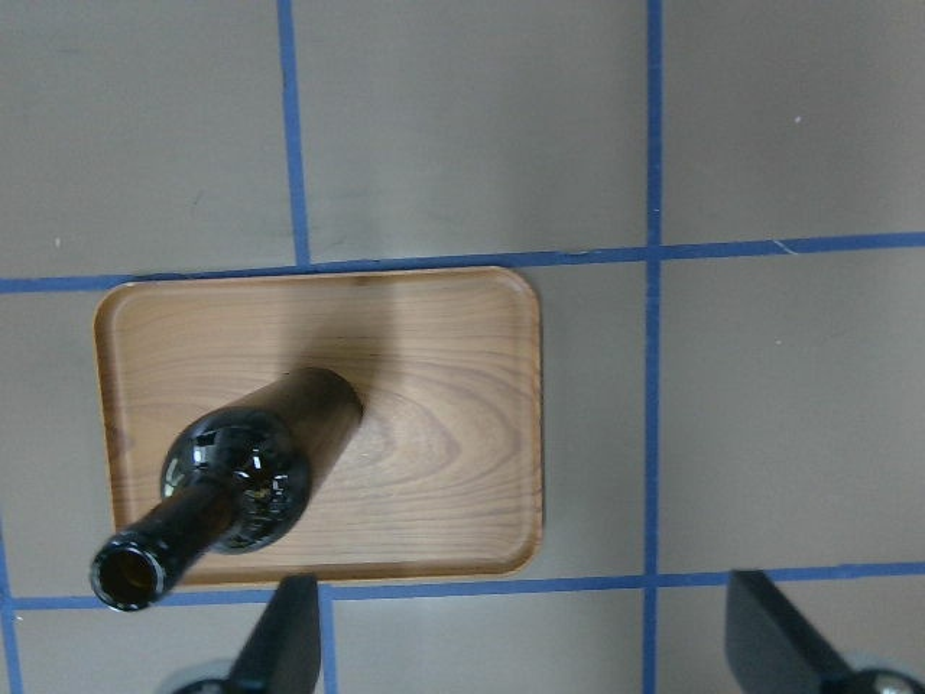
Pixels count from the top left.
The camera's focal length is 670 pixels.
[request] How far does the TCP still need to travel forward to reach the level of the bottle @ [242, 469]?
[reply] roughly 5.9 in
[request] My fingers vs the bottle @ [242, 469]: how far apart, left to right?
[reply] left: 4.6 in
